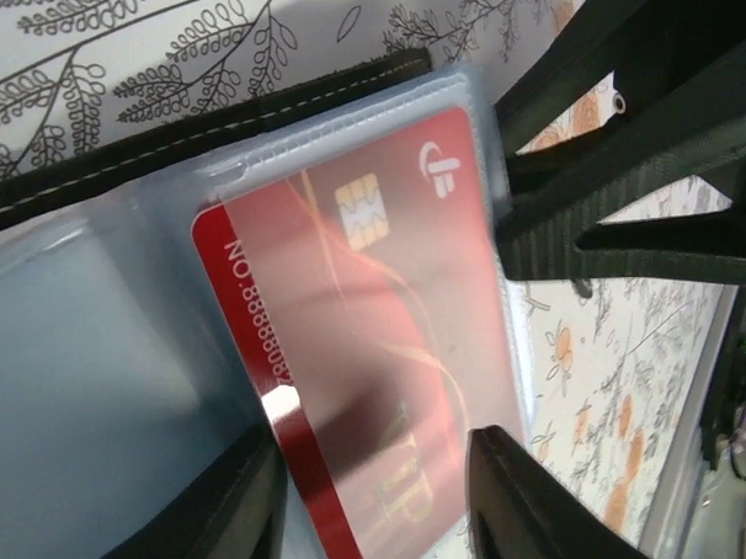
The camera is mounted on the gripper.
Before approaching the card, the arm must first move 0.003 m to the left and 0.023 m up.
